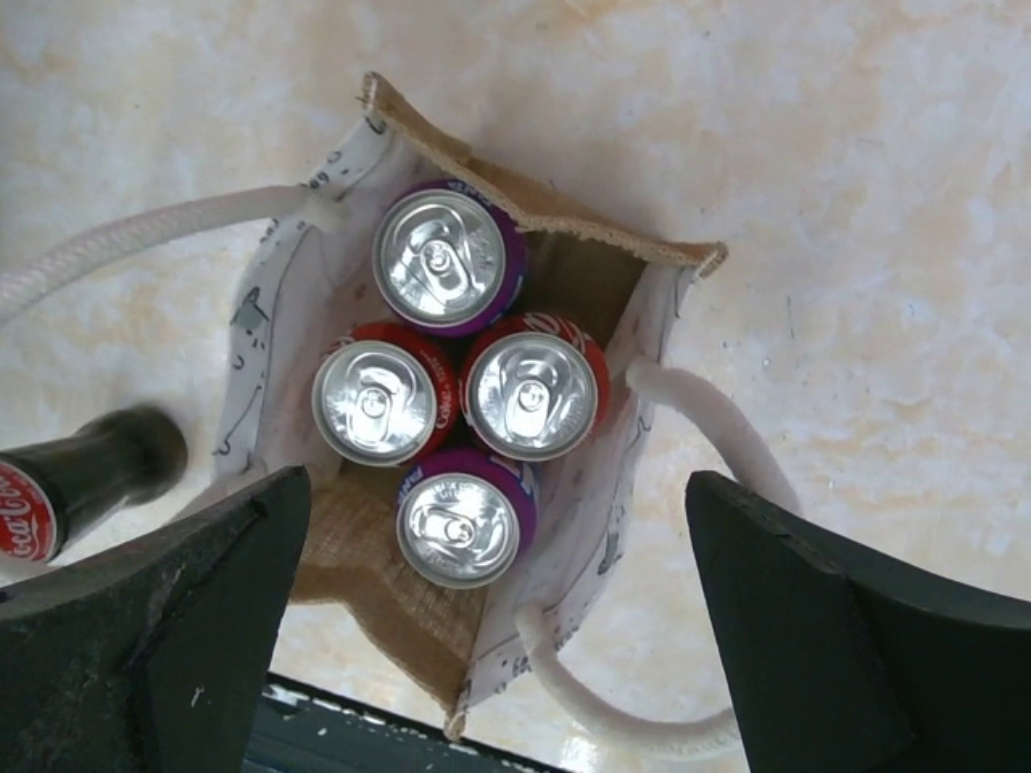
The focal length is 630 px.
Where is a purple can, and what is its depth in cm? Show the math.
Pixel: (447, 260)
Edge pixels: (380, 222), (508, 302)
Apparent span = √((508 - 380)² + (302 - 222)²) = 151 px
Actual span ≈ 6.1 cm
Depth = focal length × actual span / apparent span = 630 × 6.1 / 151 = 25.5 cm
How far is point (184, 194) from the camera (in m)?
0.371
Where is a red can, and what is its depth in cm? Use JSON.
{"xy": [382, 400], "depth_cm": 26.4}
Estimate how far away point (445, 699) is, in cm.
24.5
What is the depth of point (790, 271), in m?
0.351
